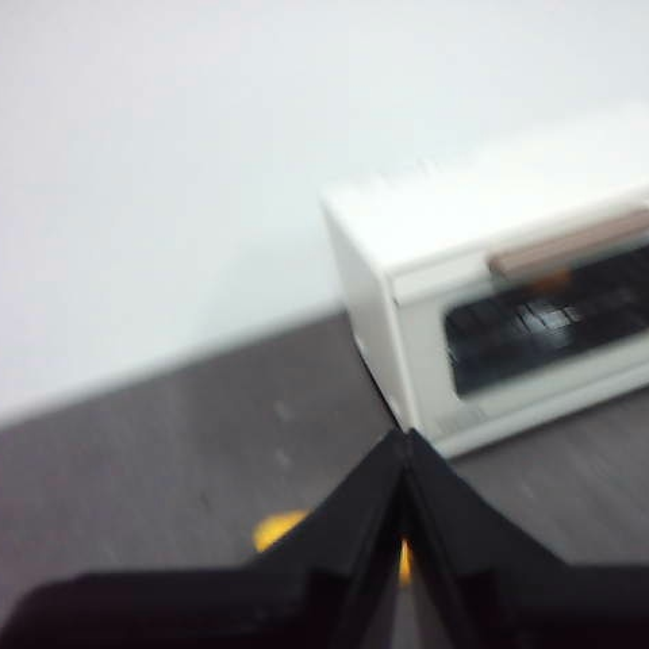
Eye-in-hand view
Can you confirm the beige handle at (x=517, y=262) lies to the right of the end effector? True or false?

true

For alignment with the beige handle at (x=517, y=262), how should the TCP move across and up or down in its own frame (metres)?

0.080 metres to the right, 0.039 metres down

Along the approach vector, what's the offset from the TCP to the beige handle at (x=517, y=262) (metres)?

about 0.315 metres

